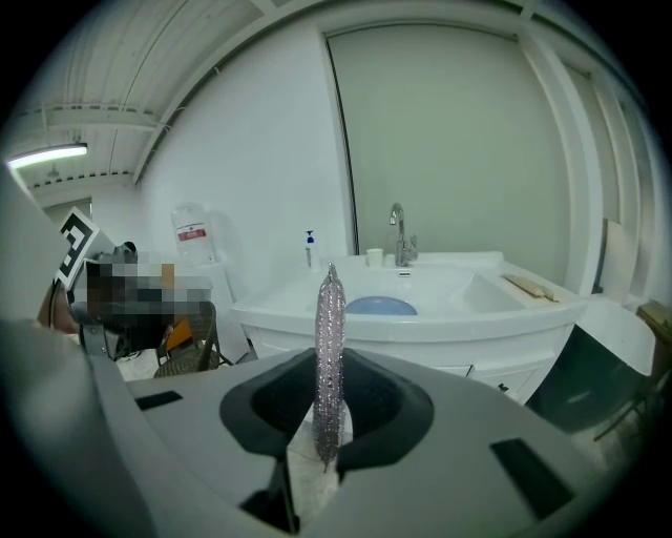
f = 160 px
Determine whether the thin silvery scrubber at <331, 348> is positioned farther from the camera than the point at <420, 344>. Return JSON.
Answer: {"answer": false}
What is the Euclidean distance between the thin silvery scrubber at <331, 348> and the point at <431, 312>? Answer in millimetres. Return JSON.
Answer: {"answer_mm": 570}
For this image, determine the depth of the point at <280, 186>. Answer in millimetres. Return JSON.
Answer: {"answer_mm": 780}
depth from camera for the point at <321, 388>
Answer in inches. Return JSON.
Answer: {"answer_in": 4}
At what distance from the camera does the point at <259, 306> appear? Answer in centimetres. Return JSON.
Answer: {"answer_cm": 42}
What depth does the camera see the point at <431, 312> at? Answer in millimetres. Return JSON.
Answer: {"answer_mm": 522}
